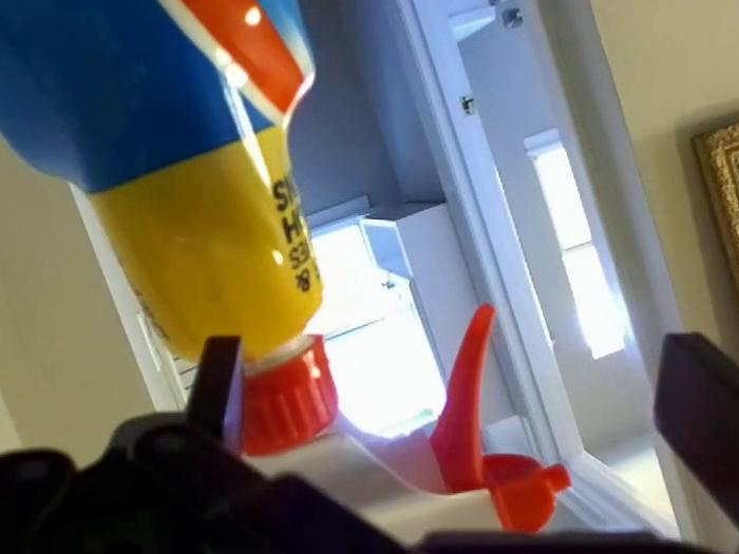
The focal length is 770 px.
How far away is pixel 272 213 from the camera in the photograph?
0.168 metres

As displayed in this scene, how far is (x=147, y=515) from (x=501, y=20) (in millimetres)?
2587

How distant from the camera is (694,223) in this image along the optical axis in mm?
1270

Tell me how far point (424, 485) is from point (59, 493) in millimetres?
111

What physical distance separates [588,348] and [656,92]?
1.584m

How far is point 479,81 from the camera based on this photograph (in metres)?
2.545

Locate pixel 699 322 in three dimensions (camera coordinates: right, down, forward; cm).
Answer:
(52.7, 7.3, 129.5)

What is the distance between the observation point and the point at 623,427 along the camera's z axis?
2737 mm

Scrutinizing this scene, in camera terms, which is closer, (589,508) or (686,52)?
(686,52)

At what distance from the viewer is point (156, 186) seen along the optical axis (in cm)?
15.3

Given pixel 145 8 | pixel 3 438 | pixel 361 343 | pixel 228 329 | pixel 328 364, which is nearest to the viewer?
pixel 145 8

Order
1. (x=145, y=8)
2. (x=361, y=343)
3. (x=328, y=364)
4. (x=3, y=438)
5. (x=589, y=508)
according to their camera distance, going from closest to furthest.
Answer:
(x=145, y=8) → (x=328, y=364) → (x=3, y=438) → (x=589, y=508) → (x=361, y=343)

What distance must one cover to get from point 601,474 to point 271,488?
7.469ft

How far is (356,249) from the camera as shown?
108.57 inches

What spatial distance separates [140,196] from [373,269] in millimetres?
2603

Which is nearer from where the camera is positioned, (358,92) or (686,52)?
(686,52)

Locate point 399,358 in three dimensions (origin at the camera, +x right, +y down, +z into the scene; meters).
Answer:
(0.102, 0.289, 2.780)

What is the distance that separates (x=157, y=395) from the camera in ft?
3.999

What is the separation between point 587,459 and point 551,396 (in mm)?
202

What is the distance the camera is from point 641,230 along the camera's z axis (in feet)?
4.307

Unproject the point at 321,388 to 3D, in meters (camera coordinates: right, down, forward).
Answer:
(-0.012, 0.027, 0.189)

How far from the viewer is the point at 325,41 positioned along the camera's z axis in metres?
2.860

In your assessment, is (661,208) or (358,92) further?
(358,92)
